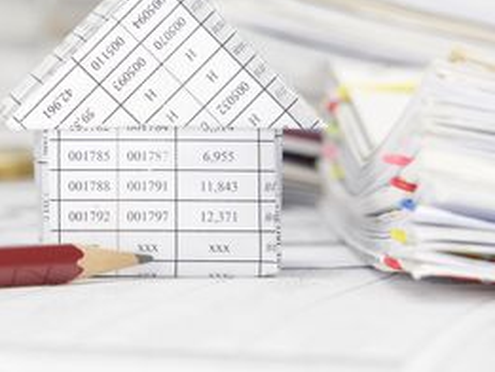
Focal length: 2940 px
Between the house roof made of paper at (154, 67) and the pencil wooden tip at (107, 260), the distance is 4.0 centimetres.
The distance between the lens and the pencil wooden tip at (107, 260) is 58.4 centimetres.
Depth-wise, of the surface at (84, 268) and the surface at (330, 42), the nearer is the surface at (84, 268).
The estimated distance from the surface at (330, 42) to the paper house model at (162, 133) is 9.0 centimetres.
